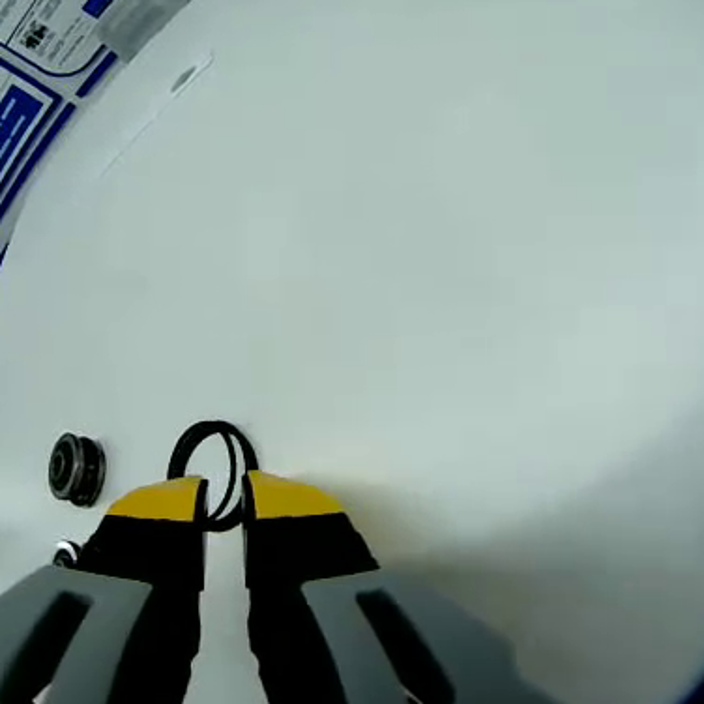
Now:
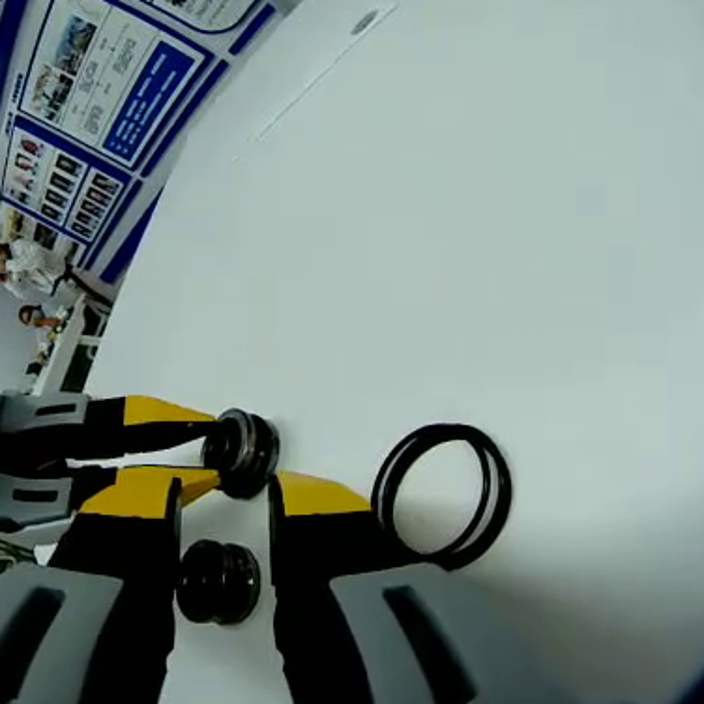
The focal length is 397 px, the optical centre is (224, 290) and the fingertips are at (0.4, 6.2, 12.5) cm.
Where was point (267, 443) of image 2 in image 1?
[95, 458]
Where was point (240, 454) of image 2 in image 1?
[73, 469]
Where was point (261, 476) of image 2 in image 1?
[93, 486]
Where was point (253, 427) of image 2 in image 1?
[81, 447]
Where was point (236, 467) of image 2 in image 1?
[72, 480]
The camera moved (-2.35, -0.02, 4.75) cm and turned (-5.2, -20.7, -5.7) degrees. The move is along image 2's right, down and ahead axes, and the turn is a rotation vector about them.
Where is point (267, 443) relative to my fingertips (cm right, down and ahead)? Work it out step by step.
Same point in image 1: (95, 458)
Lens distortion: too large to triangulate
Depth ~ 17.0 cm
Right of the camera ~ 1.9 cm
Down from the camera ~ 7.0 cm
Offset = (right, down, depth) - fingertips = (1.9, 7.0, 17.0) - (0.4, 6.2, 12.5) = (1.5, 0.8, 4.5) cm
Between the fingers? no
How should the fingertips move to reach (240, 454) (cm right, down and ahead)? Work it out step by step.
Same point in image 1: (73, 469)
Lens distortion: too large to triangulate
Depth ~ 16.8 cm
Right of the camera ~ 0.7 cm
Down from the camera ~ 7.4 cm
Offset = (right, down, depth) - fingertips = (0.7, 7.4, 16.8) - (0.4, 6.2, 12.5) = (0.3, 1.2, 4.3) cm
Between the fingers? no
